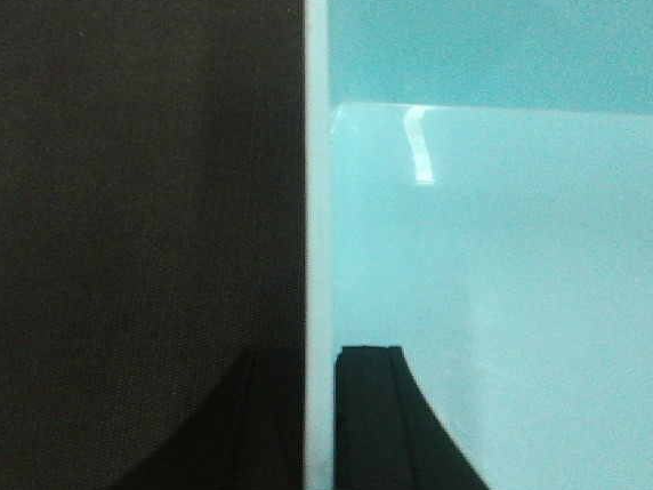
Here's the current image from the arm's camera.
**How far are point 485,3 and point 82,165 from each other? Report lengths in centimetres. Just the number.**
19.8

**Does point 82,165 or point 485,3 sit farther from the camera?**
point 82,165

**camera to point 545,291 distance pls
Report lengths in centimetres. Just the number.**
20.0

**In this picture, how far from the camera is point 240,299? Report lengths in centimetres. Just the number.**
24.7

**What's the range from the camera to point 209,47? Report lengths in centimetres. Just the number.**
29.4

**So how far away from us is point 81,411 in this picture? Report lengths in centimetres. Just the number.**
23.9

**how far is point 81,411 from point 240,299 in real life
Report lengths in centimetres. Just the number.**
8.0

